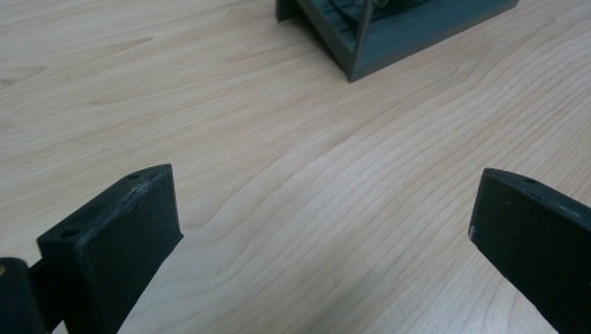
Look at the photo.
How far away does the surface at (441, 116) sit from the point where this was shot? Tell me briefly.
20.2 cm or so.
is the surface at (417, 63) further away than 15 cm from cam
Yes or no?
yes
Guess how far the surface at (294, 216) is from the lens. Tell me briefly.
Looks like 15.2 cm.
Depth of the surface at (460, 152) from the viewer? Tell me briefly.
Roughly 18.5 cm.
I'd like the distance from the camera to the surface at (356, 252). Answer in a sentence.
The camera is 14.3 cm from the surface at (356, 252).
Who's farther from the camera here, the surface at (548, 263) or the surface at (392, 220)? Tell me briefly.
Farther: the surface at (392, 220)
